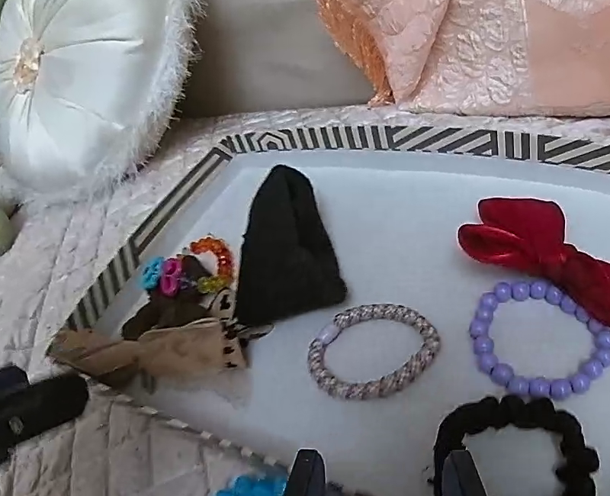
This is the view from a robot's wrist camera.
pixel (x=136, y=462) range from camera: 221 millimetres
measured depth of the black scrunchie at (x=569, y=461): 142 millimetres
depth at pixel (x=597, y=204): 245 millimetres
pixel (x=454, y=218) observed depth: 273 millimetres
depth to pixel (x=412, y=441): 179 millimetres
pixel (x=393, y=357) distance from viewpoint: 214 millimetres
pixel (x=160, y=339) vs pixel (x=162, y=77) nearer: pixel (x=160, y=339)
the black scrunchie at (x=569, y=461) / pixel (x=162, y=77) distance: 462 millimetres
